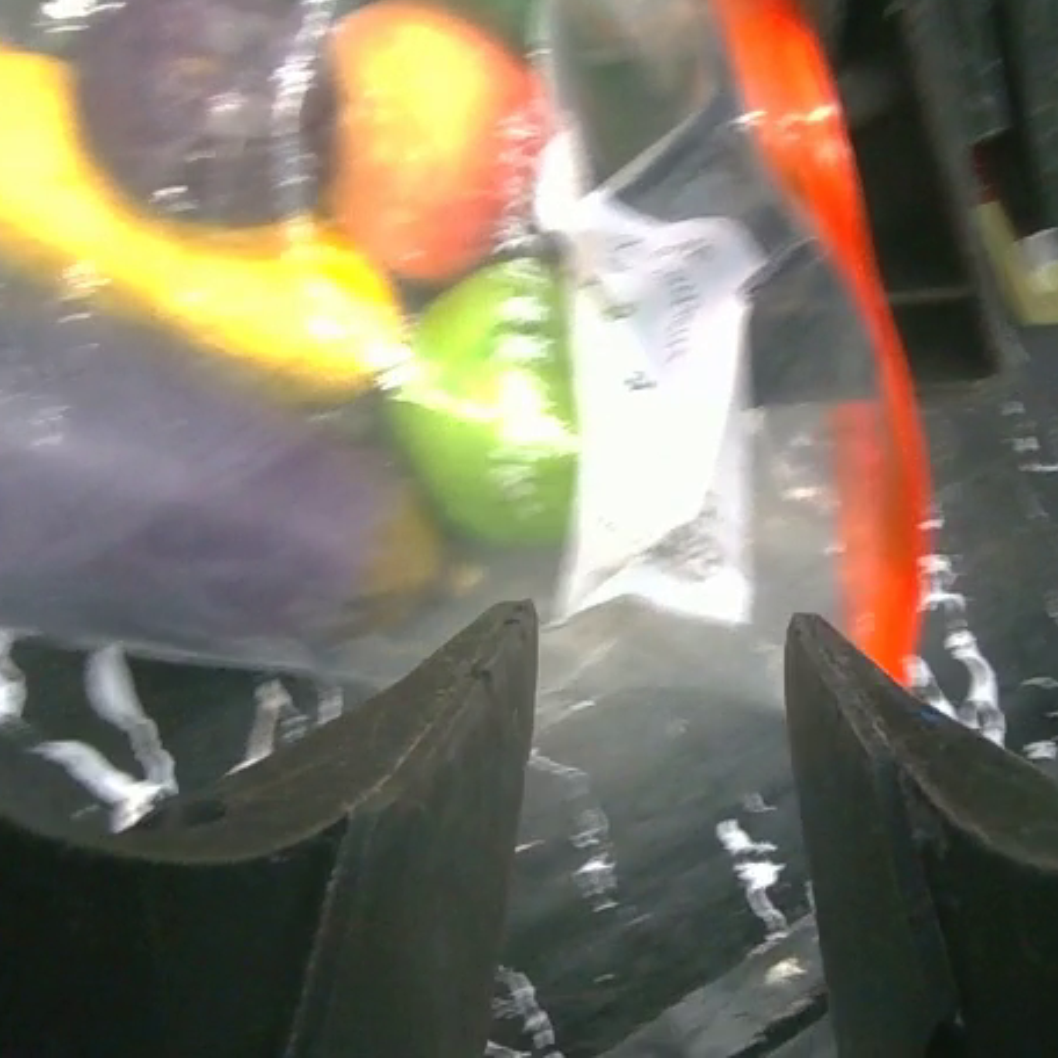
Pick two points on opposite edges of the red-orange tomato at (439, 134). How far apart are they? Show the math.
Physical span ≈ 6.0 cm
Edges: (439, 8), (439, 281)
Span in the image = 281 − 8 = 273 px
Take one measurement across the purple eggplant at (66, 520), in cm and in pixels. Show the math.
Physical span ≈ 6.6 cm
Edges: (53, 637), (89, 317)
Span in the image = √((89 − 53)² + (637 − 317)²) = 322 px
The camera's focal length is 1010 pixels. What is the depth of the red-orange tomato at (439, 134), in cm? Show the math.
Depth = focal length × physical span ÷ span in the image = 1010 × 6.0 ÷ 273 = 22.2 cm
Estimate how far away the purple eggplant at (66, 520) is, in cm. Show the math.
Depth = focal length × physical span ÷ span in the image = 1010 × 6.6 ÷ 322 = 20.7 cm
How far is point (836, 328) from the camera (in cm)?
18.5
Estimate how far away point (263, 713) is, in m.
0.272
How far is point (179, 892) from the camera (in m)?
0.046
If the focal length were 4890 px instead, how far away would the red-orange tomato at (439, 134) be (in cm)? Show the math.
Depth = focal length × physical span ÷ span in the image = 4890 × 6.0 ÷ 273 = 107.5 cm
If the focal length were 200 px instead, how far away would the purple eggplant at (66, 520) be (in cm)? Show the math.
Depth = focal length × physical span ÷ span in the image = 200 × 6.6 ÷ 322 = 4.1 cm
